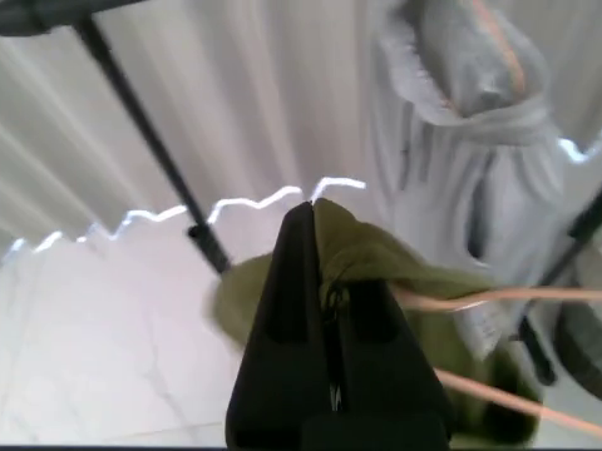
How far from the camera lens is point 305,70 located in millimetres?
1163

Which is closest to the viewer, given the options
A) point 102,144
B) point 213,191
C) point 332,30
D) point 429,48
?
point 429,48

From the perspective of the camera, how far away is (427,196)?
637 mm

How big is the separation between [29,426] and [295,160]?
4.134 feet

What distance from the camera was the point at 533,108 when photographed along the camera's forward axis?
410 mm

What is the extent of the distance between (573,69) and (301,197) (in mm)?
959

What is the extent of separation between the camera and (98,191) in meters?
1.439

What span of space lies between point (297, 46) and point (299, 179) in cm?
54.8

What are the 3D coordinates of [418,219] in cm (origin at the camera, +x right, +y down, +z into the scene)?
(19.6, -0.9, 69.6)

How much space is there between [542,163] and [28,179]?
4.814ft

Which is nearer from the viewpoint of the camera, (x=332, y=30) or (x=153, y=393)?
(x=332, y=30)

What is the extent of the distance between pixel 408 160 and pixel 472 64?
177 millimetres

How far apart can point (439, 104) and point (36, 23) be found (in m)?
0.417

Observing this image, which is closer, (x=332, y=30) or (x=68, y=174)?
(x=332, y=30)

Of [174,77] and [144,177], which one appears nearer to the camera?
[174,77]

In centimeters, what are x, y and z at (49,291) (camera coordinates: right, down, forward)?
(-99.4, 26.1, 155.0)

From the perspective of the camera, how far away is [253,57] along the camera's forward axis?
1101 mm

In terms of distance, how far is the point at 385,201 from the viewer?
28.90 inches

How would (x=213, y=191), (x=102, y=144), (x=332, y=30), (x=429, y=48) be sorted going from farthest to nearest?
(x=213, y=191) → (x=102, y=144) → (x=332, y=30) → (x=429, y=48)

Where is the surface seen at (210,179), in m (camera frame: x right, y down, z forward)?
(-0.336, -0.169, 1.490)

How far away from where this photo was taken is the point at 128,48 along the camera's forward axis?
3.354ft

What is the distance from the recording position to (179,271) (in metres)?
1.514

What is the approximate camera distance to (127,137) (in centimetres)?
124.9
